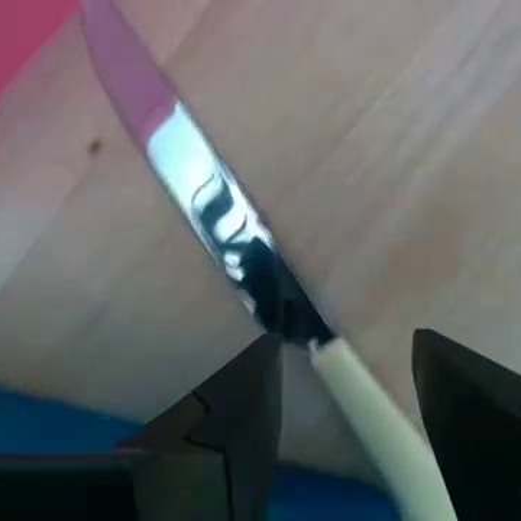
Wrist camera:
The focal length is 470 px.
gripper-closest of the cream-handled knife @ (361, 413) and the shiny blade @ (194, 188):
the cream-handled knife
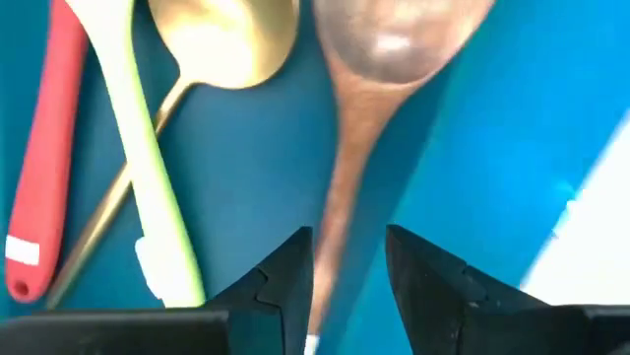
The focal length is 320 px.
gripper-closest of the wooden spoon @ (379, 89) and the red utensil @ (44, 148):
the wooden spoon
